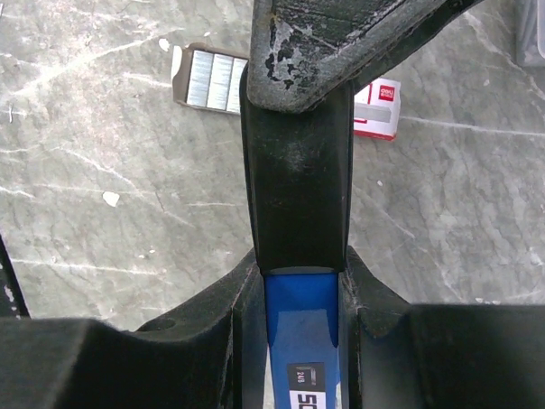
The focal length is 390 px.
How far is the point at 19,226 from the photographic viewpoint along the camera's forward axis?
275 millimetres

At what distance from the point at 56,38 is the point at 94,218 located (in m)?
0.117

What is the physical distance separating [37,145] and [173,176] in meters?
0.087

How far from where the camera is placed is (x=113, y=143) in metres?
0.271

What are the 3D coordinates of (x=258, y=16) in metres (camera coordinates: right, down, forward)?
(-0.003, -0.038, 0.080)

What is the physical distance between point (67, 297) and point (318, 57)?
0.860 feet

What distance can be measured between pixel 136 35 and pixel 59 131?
80mm

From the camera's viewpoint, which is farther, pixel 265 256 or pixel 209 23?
pixel 209 23

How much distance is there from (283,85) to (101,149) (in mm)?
219

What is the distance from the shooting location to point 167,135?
27.1 cm

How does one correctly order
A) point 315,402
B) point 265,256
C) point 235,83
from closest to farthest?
point 265,256
point 315,402
point 235,83

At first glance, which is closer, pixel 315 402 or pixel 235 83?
pixel 315 402

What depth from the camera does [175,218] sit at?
10.78 inches

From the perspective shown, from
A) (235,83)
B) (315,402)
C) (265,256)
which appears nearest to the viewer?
(265,256)

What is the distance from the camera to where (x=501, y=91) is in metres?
0.267

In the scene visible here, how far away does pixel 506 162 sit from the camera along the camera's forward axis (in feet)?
0.885

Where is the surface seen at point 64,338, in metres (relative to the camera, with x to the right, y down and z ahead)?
(-0.017, 0.011, 0.035)

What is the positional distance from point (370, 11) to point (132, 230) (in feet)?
0.778

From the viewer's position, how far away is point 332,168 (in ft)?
0.329

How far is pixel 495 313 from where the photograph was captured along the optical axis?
3.2cm

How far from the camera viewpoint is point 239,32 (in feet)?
0.873

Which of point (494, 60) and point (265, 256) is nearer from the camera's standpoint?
point (265, 256)

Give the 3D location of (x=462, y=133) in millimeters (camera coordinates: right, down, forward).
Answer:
(138, -52, 269)
